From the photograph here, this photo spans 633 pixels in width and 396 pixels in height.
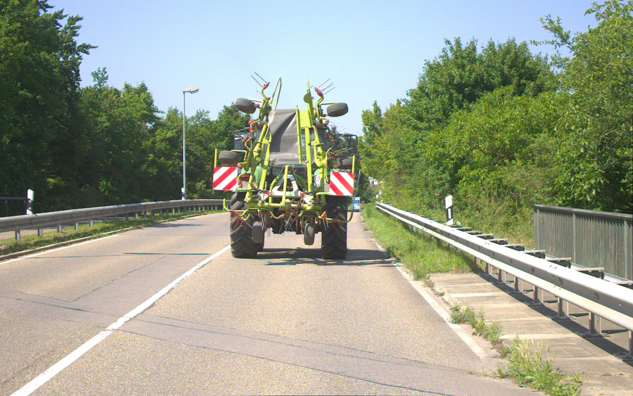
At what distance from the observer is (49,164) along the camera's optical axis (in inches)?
1871

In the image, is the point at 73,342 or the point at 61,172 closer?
the point at 73,342

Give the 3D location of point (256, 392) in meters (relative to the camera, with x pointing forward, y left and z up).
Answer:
(8.15, 0.42, -1.42)

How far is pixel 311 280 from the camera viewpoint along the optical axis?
17.5m

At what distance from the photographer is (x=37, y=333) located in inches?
436

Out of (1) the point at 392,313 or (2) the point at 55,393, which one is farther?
(1) the point at 392,313

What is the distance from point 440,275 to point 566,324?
636cm

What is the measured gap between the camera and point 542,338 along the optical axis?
10.5 m

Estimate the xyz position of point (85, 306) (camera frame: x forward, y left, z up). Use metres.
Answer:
(13.52, 2.74, -1.34)

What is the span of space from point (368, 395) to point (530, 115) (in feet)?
81.0

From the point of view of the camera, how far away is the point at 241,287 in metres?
16.3

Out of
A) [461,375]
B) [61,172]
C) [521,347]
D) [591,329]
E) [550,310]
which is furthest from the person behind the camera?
[61,172]

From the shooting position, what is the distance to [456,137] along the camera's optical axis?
3345 cm

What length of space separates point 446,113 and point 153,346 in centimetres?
3047

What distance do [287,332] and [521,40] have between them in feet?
102

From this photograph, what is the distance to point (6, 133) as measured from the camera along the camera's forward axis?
37728 mm

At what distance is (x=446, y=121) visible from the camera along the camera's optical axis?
4054 cm

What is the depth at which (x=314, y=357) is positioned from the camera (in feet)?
32.1

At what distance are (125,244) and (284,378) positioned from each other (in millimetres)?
18738

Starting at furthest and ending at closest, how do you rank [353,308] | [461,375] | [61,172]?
1. [61,172]
2. [353,308]
3. [461,375]

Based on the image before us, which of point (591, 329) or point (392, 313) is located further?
point (392, 313)

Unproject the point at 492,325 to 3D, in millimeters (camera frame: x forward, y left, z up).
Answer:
(11092, -1750, -1282)

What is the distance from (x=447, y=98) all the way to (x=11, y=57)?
15.1 meters
